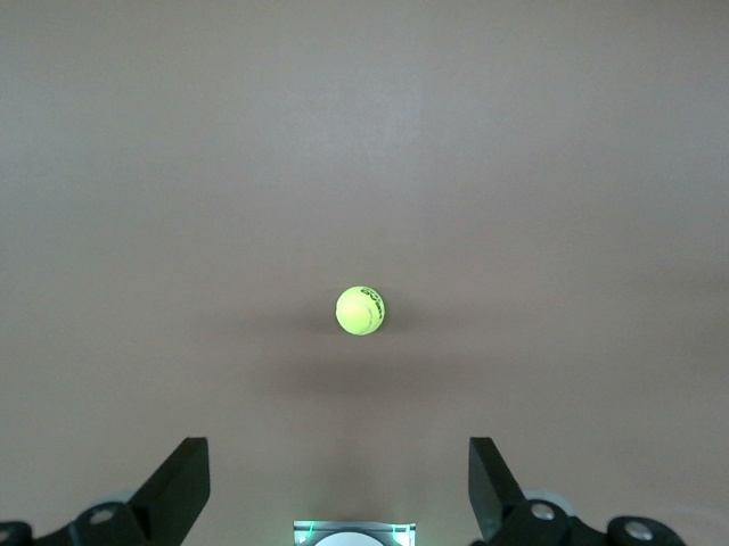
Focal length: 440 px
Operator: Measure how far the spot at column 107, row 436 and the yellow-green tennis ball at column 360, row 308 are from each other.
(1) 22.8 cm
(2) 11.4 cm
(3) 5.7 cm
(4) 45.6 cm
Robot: 4
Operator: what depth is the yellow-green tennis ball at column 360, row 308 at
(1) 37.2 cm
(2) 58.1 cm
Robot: 2
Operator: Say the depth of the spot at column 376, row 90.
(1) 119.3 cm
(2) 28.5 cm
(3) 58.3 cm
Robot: 3
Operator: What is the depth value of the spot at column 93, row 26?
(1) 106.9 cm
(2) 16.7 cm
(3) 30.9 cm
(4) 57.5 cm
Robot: 4
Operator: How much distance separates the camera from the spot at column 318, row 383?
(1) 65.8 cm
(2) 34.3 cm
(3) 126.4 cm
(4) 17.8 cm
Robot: 1
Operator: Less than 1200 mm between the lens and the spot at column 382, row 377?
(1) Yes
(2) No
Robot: 1
